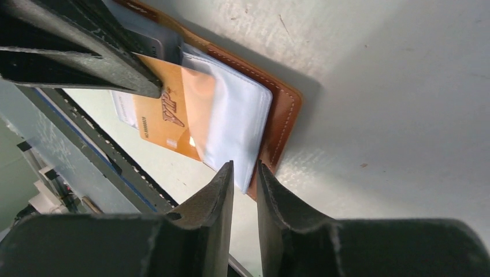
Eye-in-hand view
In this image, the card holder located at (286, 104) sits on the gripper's right.
